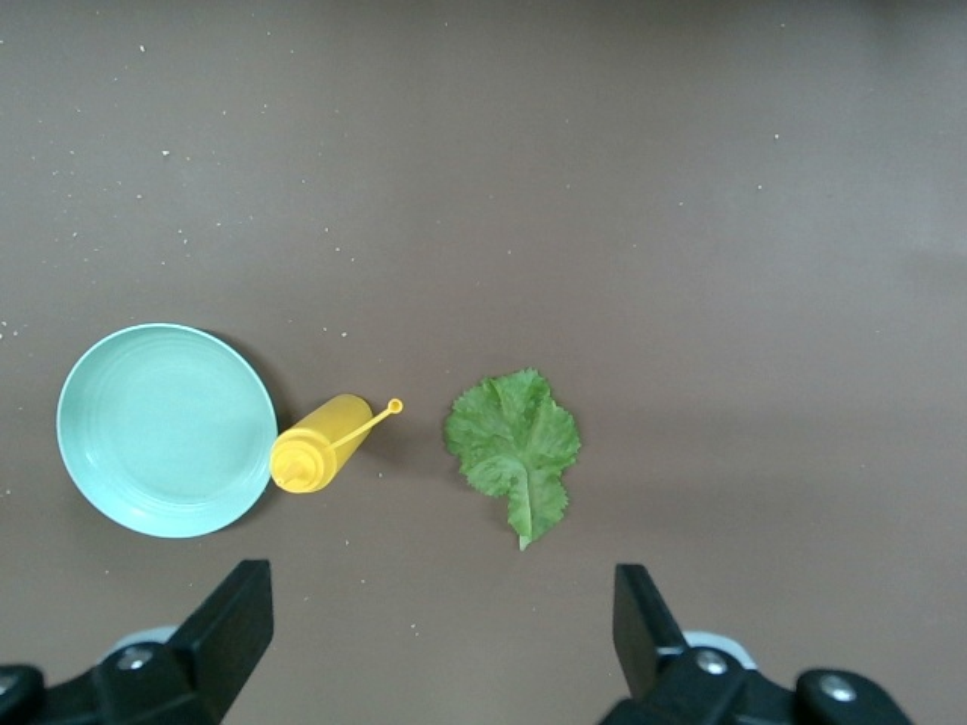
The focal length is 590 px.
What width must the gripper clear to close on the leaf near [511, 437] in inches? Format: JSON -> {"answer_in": 4.3}
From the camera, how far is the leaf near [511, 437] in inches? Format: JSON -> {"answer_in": 21.3}
